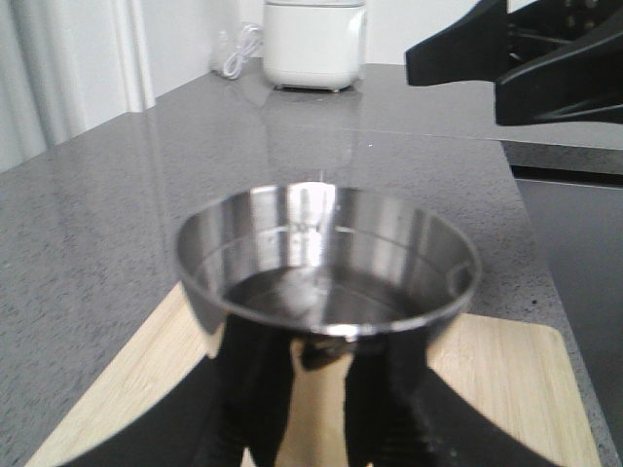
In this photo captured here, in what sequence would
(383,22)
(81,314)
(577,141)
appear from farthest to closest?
(383,22)
(577,141)
(81,314)

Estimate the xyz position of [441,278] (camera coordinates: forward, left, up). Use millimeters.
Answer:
(87, -23, -12)

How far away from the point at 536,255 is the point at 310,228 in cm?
40.9

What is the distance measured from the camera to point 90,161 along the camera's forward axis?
0.642m

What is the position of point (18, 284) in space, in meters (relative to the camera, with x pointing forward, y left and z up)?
(0.399, 0.242, -0.058)

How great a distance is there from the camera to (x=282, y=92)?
0.995 meters

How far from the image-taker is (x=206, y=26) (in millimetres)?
1112

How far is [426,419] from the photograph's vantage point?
0.062 metres

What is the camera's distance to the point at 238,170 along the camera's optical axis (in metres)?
0.626

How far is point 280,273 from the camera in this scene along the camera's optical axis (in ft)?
0.335

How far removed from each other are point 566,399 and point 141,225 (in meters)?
0.395

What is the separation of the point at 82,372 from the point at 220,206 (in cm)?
28.3

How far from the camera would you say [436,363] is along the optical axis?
0.300 metres

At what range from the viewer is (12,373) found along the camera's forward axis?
313mm

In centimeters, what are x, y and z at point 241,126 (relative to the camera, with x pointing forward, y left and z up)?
(78.7, 11.5, 14.3)

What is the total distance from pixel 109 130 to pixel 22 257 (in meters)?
0.368

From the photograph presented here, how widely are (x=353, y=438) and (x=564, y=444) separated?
24.0 cm

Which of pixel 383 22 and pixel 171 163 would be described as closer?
pixel 171 163

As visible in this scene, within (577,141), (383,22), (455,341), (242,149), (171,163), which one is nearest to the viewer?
(455,341)

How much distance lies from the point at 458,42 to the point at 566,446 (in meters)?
0.227

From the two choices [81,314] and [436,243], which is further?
[81,314]

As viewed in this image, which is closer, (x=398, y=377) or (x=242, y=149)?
(x=398, y=377)

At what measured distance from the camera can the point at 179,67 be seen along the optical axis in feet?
3.336
